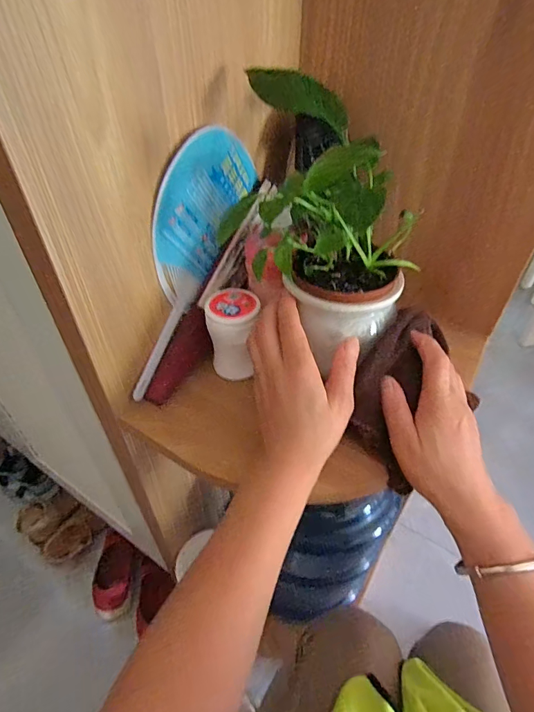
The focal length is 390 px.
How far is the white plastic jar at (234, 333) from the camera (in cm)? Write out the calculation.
Edges: (234, 288), (224, 379)
Physical span ≈ 9.4 cm
Apparent span = √((234 − 224)² + (379 − 288)²) = 92 px
Depth = focal length × physical span / apparent span = 390 × 9.4 / 92 = 39.8 cm
